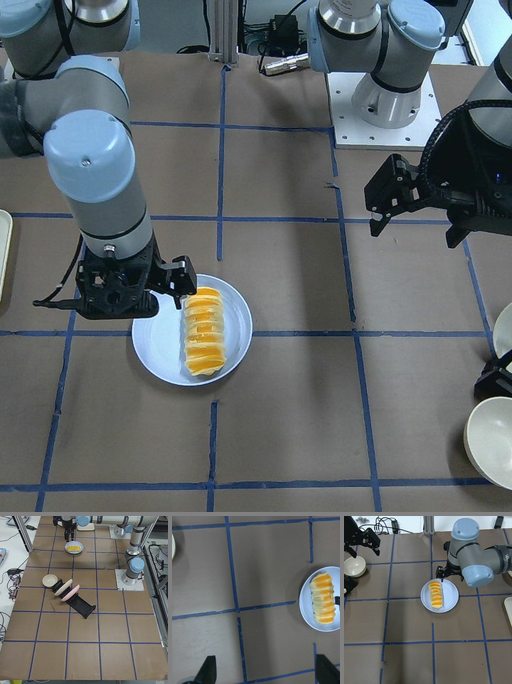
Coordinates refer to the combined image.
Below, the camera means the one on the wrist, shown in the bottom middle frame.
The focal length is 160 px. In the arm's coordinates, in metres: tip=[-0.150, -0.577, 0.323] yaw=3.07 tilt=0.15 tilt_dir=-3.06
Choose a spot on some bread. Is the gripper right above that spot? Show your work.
Bread: at (322, 604)
Spot straight below the gripper: (240, 610)
Offset right in the picture ≈ 0.240 m
Offset up in the picture ≈ 0.015 m
Picture right, in the arm's axes = (cos(yaw), sin(yaw)) = (cos(3.07), sin(3.07)) = (-0.997, 0.072)
Picture up, in the arm's axes = (-sin(yaw), cos(yaw)) = (-0.072, -0.997)
Move = offset right × picture right + offset up × picture up = 0.240 × (-0.997, 0.072) + 0.015 × (-0.072, -0.997) = (-0.240, 0.002) m
Goal = tip + move = (-0.150, -0.577) + (-0.240, 0.002) = (-0.390, -0.575) m
Length of the move = √((-0.240)² + 0.002²) = 0.240 m
Lined up (within 0.02 m)? 0.240 ≥ 0.02, so no
